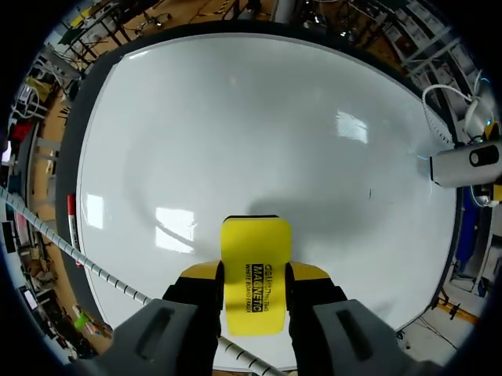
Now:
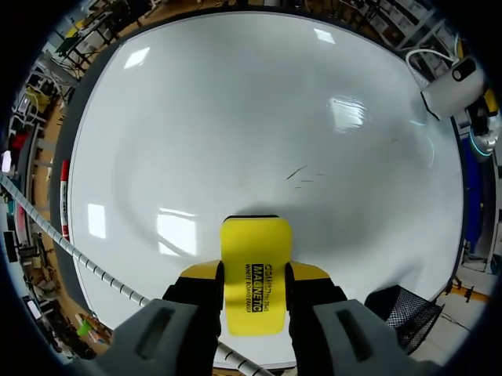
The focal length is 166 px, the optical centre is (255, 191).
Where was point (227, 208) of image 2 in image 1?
hidden
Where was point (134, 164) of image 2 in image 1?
[146, 229]
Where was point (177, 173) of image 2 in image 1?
[188, 246]
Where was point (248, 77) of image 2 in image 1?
[254, 147]
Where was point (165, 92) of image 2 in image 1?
[166, 154]
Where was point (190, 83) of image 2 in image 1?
[193, 147]
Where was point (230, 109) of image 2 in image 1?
[235, 189]
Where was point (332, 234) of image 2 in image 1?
hidden
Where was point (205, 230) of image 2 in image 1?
hidden
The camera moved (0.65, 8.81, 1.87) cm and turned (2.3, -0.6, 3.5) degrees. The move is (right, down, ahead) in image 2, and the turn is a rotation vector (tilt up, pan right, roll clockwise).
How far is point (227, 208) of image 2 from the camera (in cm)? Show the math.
Same point in image 1: hidden, so can't triangulate
Estimated depth ≈ 14.4 cm
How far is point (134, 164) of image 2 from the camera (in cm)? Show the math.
Same point in image 1: (146, 229)
Lens distortion: too large to triangulate
Estimated depth ≈ 14.3 cm
